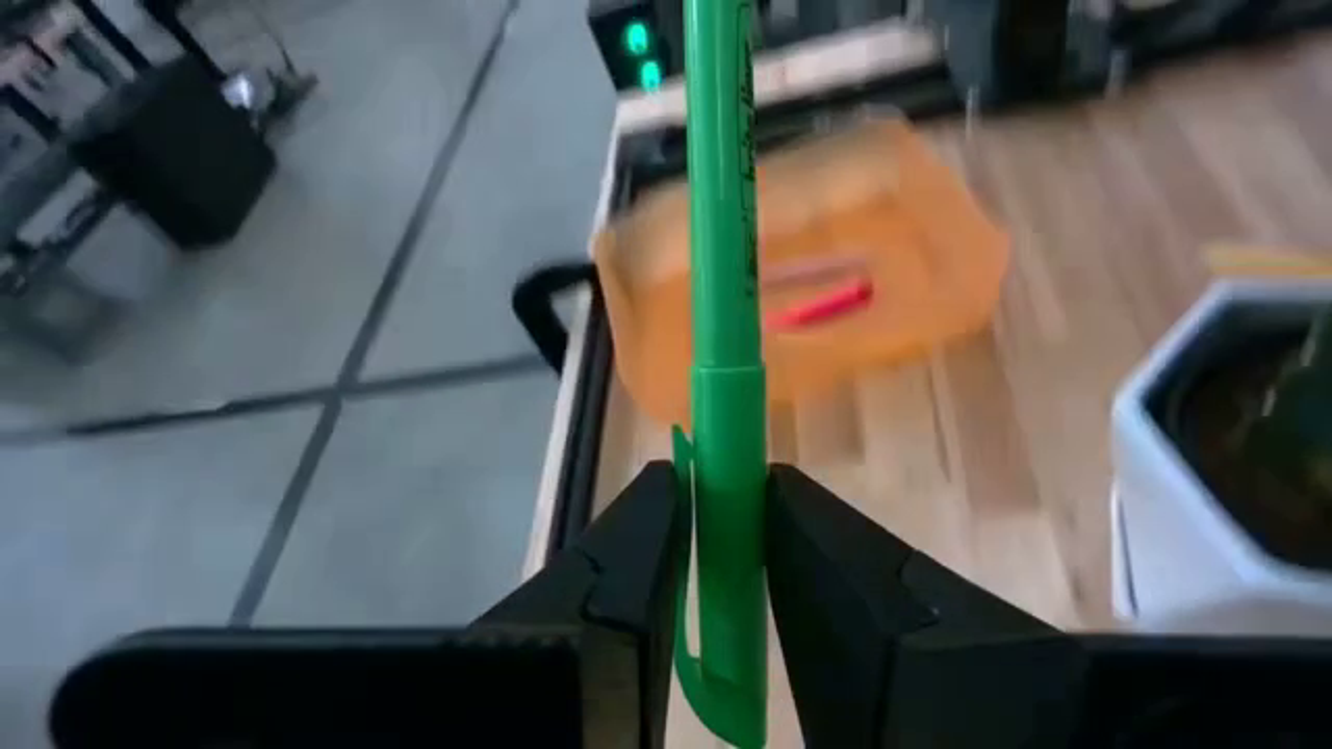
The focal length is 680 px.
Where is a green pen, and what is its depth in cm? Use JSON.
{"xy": [723, 460], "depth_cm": 9.9}
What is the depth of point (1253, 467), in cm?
23.8
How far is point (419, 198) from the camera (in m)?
2.578
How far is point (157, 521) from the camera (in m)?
1.900
